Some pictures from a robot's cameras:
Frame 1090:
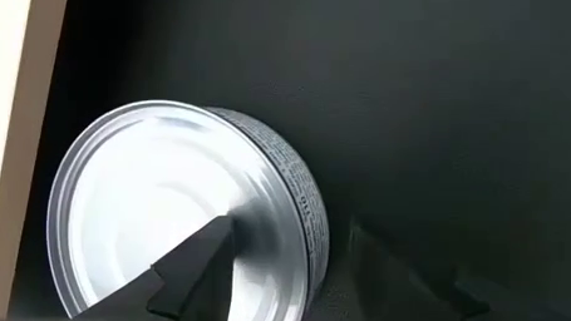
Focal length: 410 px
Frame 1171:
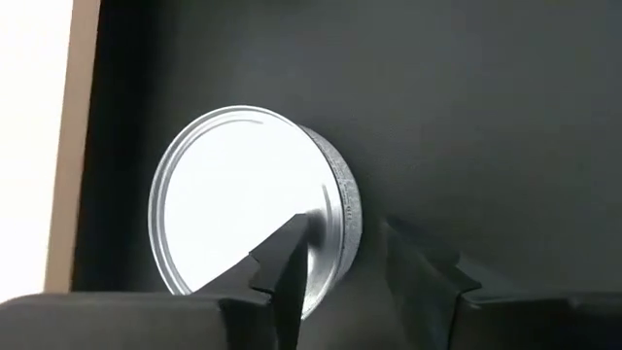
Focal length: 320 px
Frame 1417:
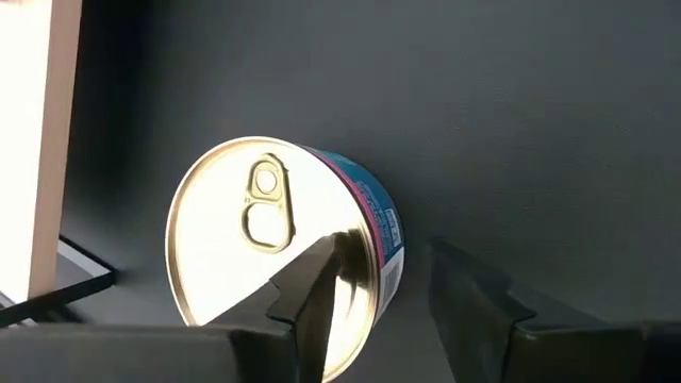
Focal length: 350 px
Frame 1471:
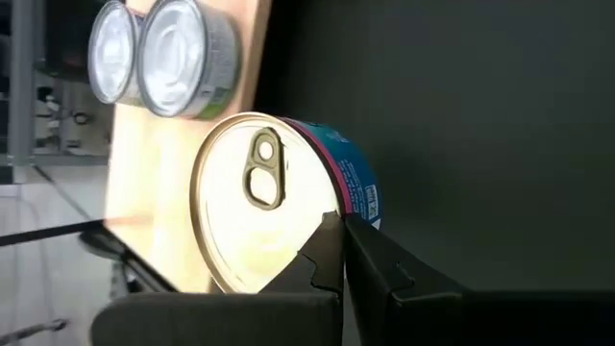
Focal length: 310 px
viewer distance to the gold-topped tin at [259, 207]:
13.1 cm.
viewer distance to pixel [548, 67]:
15.9 cm.
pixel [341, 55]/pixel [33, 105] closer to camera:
Pixel [341, 55].
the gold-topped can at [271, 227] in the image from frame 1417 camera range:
11.4 cm.
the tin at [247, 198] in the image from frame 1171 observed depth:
11.9 cm.
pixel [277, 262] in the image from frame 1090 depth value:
10.8 cm.
